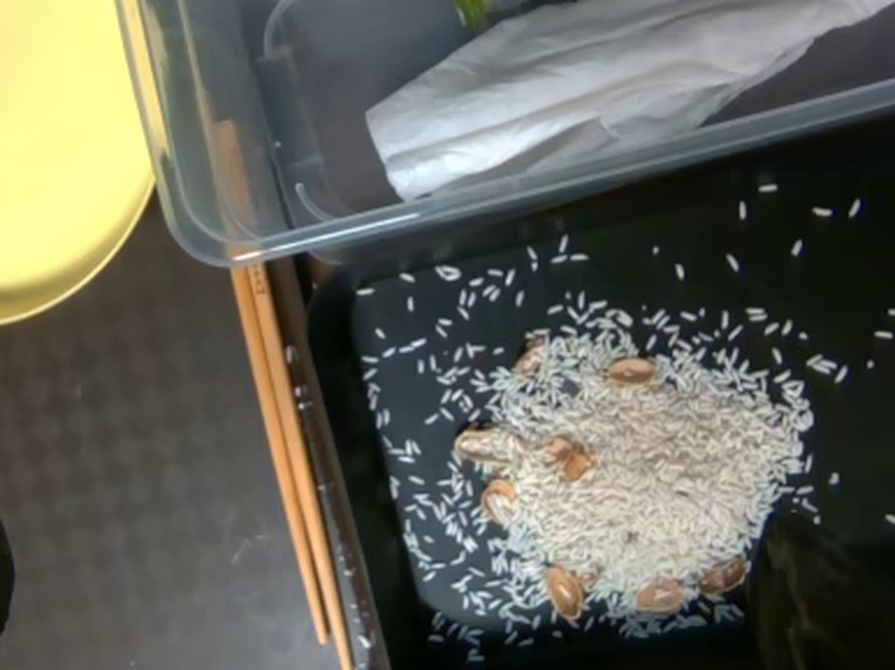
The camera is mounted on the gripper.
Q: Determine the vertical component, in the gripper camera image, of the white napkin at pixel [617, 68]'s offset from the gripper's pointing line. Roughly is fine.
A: It's 4 centimeters up.
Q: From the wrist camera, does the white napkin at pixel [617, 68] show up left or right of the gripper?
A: Pretty sure it's right.
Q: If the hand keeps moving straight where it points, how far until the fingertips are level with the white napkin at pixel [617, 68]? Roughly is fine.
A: 20 centimeters.
